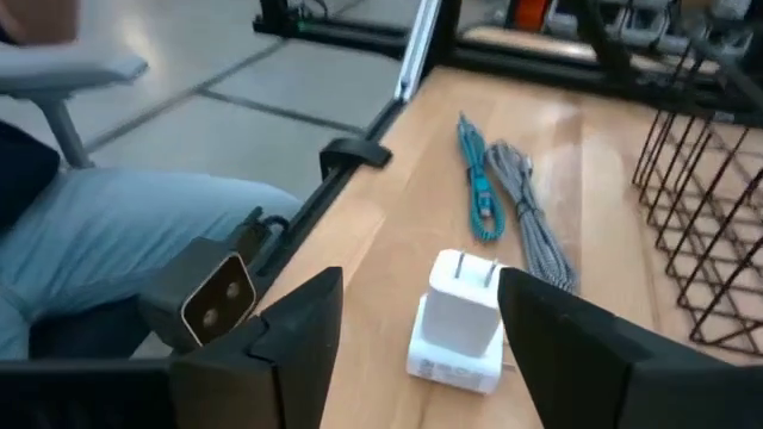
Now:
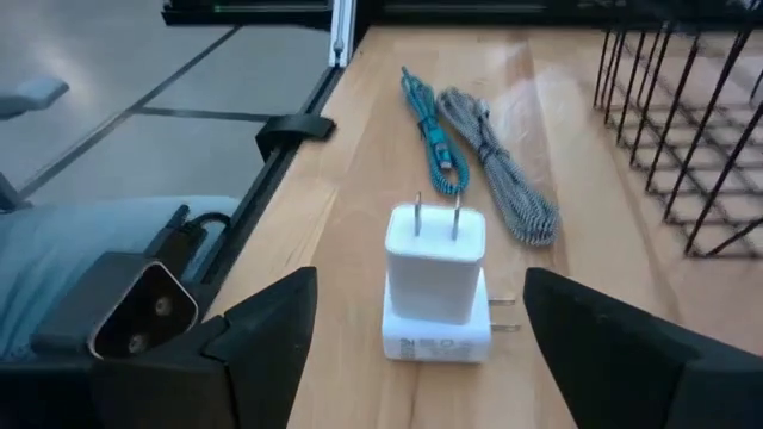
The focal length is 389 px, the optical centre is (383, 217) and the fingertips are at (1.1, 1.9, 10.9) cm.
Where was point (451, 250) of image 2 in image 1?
[483, 296]
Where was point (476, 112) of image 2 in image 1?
[520, 168]
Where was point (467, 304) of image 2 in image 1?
[485, 342]
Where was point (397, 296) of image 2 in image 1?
[428, 323]
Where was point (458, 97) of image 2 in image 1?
[506, 150]
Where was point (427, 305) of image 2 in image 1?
[451, 336]
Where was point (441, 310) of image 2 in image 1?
[463, 342]
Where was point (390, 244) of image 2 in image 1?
[433, 280]
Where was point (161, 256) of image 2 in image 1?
[239, 249]
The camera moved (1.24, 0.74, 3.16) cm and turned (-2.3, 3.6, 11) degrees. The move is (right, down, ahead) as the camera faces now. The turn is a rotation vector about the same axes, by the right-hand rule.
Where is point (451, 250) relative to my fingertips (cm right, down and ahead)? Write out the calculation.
Match in image 1: (483, 296)
Lens distortion: small
Without the rotation = (483, 296) rotated by (2.3, -3.6, -11) degrees = (468, 261)
Disparity in x = 468 − 451 = 17 px
Pixels from centre = 468 − 383 = 85 px
Depth = (focal length × move right − pixels from centre × move ahead) / disparity = (389 × 1.24 − 85 × 3.16) / 17 = (482.36 − 268.6) / 17 = 213.76 / 17 = 12.6 cm
Right of the camera = (x − centre x) × depth / focal length = (451 − 383) × 12.6 / 389 = 2.2 cm
Down from the camera = (y − centre y) × depth / focal length = (250 − 217) × 12.6 / 389 = 1.1 cm
From the fingertips = (right, down, depth) − fingertips = (2.2, 1.1, 12.6) − (1.1, 1.9, 10.9) = (1.1, -0.8, 1.7) cm
Between the fingers? no
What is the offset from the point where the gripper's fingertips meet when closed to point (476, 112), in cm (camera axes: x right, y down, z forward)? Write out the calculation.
Match in image 1: (520, 168)
Lens distortion: small
Without the rotation = (520, 168) rotated by (2.3, -3.6, -11) degrees = (481, 131)
Disparity in y = 131 − 112 = 19 px
Pixels from centre = 131 − 217 = -86 px
Depth = (focal length × move down − pixels from centre × move ahead) / disparity = (389 × 0.74 − (-86) × 3.16) / 19 = (287.86 − (-271.76)) / 19 = 559.62 / 19 = 29.5 cm
Right of the camera = (x − centre x) × depth / focal length = (476 − 383) × 29.5 / 389 = 7.1 cm
Down from the camera = (y − centre y) × depth / focal length = (112 − 217) × 29.5 / 389 = -8.0 cm
From the fingertips = (right, down, depth) − fingertips = (7.1, -8.0, 29.5) − (1.1, 1.9, 10.9) = (6.0, -9.9, 18.6) cm
Between the fingers? no
